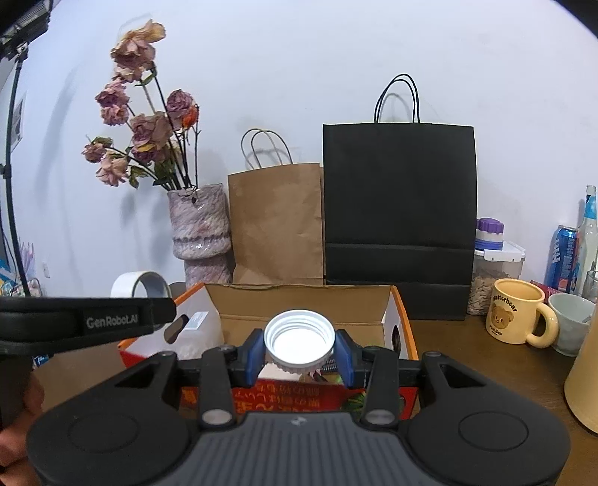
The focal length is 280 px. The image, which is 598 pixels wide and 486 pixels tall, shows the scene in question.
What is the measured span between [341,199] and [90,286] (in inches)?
42.67

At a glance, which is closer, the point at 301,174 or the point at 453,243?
the point at 453,243

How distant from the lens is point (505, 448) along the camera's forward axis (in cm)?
3.6

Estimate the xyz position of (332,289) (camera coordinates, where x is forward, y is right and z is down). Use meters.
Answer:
(0.435, 0.051, 0.031)

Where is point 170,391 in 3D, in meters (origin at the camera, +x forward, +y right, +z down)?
(0.070, -0.038, 0.036)

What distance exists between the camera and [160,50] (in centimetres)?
52.5

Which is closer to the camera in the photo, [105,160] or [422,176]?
[422,176]

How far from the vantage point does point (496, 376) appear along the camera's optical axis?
0.28m

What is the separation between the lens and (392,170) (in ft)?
1.31

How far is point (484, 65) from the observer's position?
35.4 centimetres

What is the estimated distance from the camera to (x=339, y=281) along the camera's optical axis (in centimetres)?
47.4

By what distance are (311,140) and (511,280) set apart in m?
0.46

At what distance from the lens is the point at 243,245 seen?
0.58 meters

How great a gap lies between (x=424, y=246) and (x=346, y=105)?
314mm

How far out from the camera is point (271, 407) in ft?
0.80

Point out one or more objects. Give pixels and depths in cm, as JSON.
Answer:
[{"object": "lid", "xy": [299, 337], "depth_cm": 14.6}]

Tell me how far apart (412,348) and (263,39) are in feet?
2.18

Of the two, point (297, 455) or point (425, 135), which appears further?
point (425, 135)
